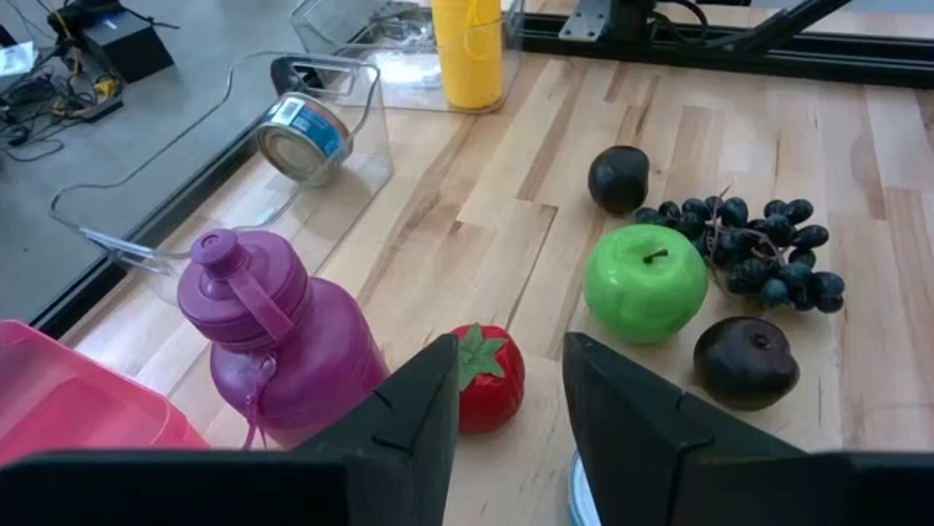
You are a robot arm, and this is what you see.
If the image is rotated 180 degrees, which side of the green apple located at (647, 282) does the purple bottle located at (278, 347) end up on: right or left?
right
If the arm on the image's left takes whichever of the two is further left, which does it take, the red strawberry-like toy located at (486, 376) or the purple bottle located at (278, 347)?
the purple bottle
If this photo is mirrored horizontally, which side of the green apple located at (647, 282) will the red strawberry-like toy located at (486, 376) be on, left or right?
right
Suppose a laser rangefinder on the camera measures both. Which reflection returns sooner, the green apple located at (647, 282) or the purple bottle located at (278, 347)?
the purple bottle
Would the purple bottle located at (278, 347) need a longer hook than the green apple located at (647, 282) to pull it in to the camera?
no
